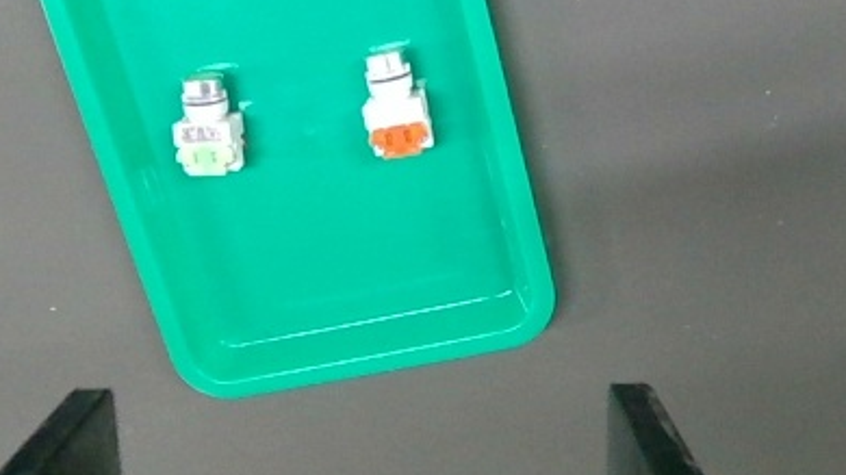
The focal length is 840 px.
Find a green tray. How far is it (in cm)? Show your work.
Pixel: (317, 265)
Opposite edges: (107, 181), (502, 71)
Size in pixels = sqrt((502 - 107)^2 + (181 - 71)^2) = 410 px
Real size ≈ 26.3 cm
Distance = focal length * real size / size in pixels = 840 * 26.3 / 410 = 53.9 cm
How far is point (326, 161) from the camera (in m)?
0.56
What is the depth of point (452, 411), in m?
0.60
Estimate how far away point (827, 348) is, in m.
0.56
